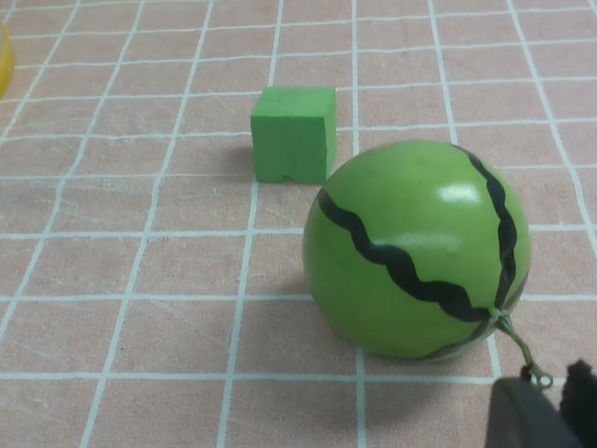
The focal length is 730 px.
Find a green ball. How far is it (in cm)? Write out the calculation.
Position in the image: (414, 243)
Edges: (303, 234), (530, 265)
Size in pixels = √((530 − 303)² + (265 − 234)²) = 229 px
Physical size ≈ 7.6 cm
Depth = focal length × physical size / size in pixels = 730 × 7.6 / 229 = 24.2 cm
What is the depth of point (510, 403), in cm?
9.9
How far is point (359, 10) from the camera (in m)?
0.485
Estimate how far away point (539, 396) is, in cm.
10.1
